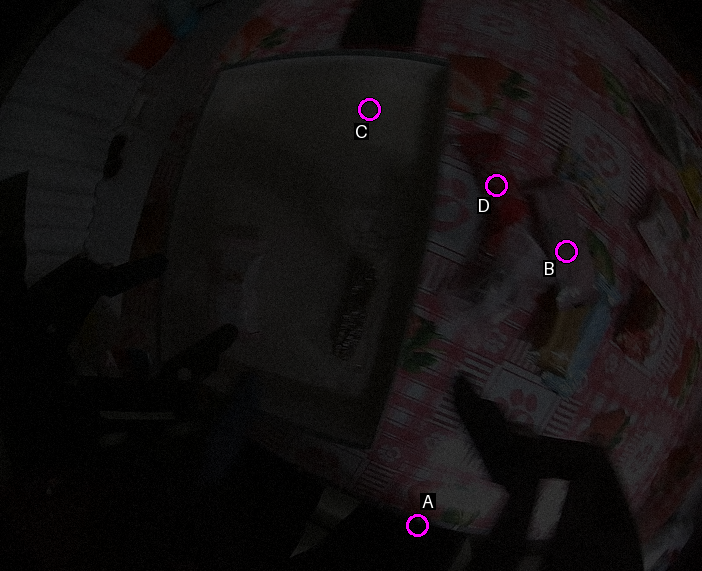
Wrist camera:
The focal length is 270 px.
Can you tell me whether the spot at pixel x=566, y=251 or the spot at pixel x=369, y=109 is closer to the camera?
The spot at pixel x=566, y=251
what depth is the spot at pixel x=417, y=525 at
244 mm
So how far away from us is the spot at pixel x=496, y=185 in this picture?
198 mm
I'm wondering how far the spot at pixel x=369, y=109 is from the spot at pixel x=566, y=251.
226 mm
